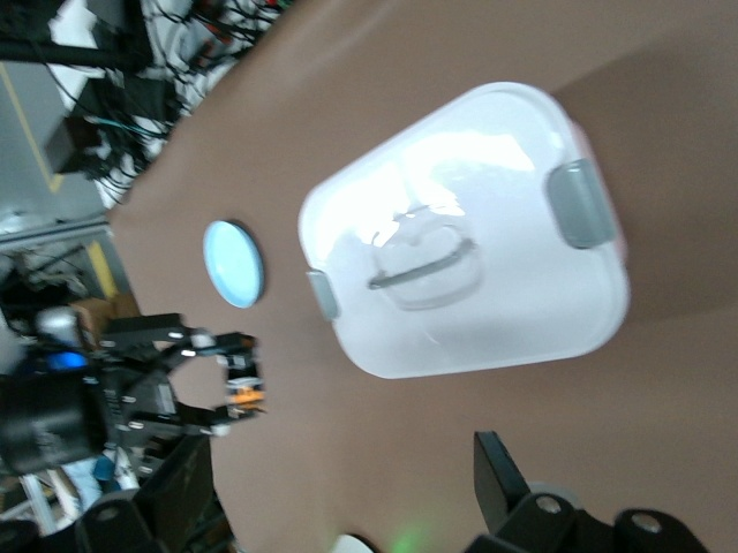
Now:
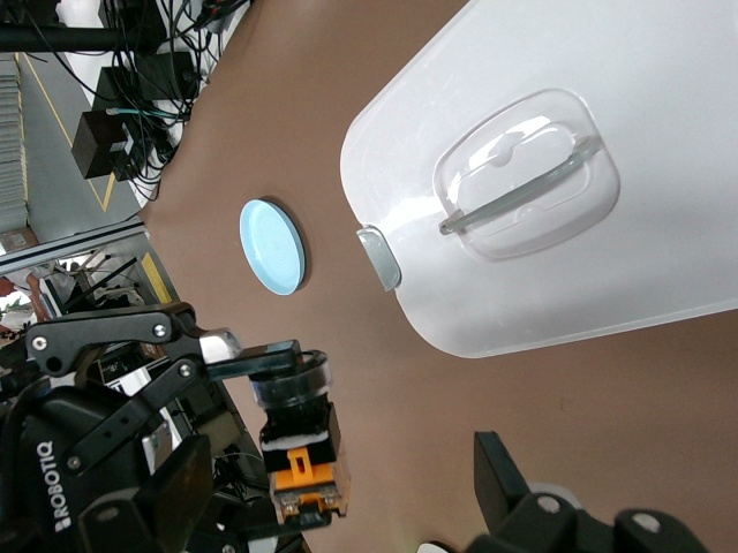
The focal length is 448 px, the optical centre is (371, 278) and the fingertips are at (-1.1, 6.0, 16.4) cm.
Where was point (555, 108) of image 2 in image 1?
[449, 216]
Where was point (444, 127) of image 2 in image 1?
[379, 210]
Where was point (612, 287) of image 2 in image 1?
[479, 338]
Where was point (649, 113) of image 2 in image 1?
[501, 233]
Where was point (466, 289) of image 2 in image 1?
[385, 327]
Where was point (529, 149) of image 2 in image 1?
[433, 238]
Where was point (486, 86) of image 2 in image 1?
[408, 191]
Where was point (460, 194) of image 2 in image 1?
[386, 259]
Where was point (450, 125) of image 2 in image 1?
[383, 210]
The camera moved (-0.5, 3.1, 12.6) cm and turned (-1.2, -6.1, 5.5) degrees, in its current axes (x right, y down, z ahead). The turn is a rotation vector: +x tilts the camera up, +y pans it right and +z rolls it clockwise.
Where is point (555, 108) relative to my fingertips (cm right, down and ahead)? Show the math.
In image 1: (449, 216)
Lens distortion: small
With the camera's turn undone = (449, 216) rotated by (1.2, 6.1, -5.5) degrees = (493, 195)
Disparity in y = 195 - 108 = 87 px
Pixels from centre = 195 - 278 = -83 px
Depth = (focal length × move down - pixels from centre × move ahead) / disparity = (448 × 3.1 - (-83) × 12.6) / 87 = (1388.8 - (-1045.8)) / 87 = 2434.6 / 87 = 28.0 cm
Right of the camera = (x - centre x) × depth / focal length = (555 - 371) × 28.0 / 448 = 11.5 cm
Down from the camera = (y - centre y) × depth / focal length = (108 - 278) × 28.0 / 448 = -10.6 cm
From the fingertips = (right, down, depth) - fingertips = (11.5, -10.6, 28.0) - (-1.1, 6.0, 16.4) = (12.6, -16.6, 11.6) cm
Between the fingers? no
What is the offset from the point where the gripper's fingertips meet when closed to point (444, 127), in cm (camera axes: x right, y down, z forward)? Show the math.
In image 1: (379, 210)
Lens distortion: small
With the camera's turn undone = (379, 210) rotated by (1.2, 6.1, -5.5) degrees = (420, 197)
Disparity in y = 197 - 127 = 70 px
Pixels from centre = 197 - 278 = -81 px
Depth = (focal length × move down - pixels from centre × move ahead) / disparity = (448 × 3.1 - (-81) × 12.6) / 70 = (1388.8 - (-1020.6)) / 70 = 2409.4 / 70 = 34.4 cm
Right of the camera = (x - centre x) × depth / focal length = (444 - 371) × 34.4 / 448 = 5.6 cm
Down from the camera = (y - centre y) × depth / focal length = (127 - 278) × 34.4 / 448 = -11.6 cm
From the fingertips = (right, down, depth) - fingertips = (5.6, -11.6, 34.4) - (-1.1, 6.0, 16.4) = (6.7, -17.6, 18.0) cm
Between the fingers? no
